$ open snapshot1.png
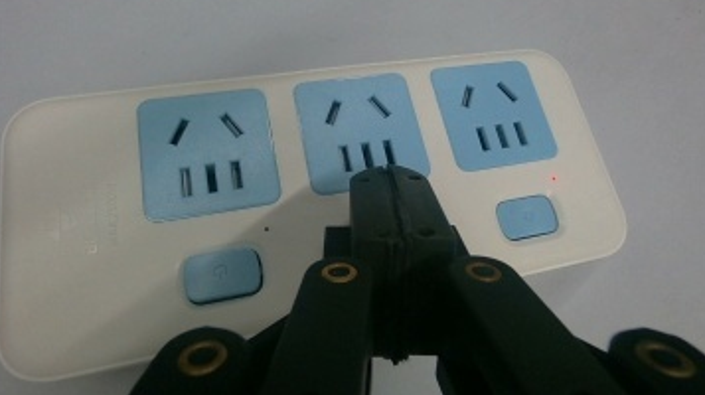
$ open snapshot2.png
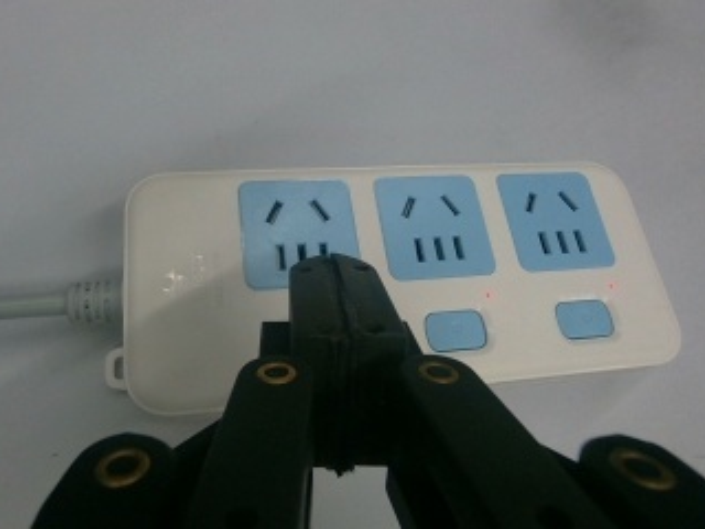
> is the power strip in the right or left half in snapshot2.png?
right
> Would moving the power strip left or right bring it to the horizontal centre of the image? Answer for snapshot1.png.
right
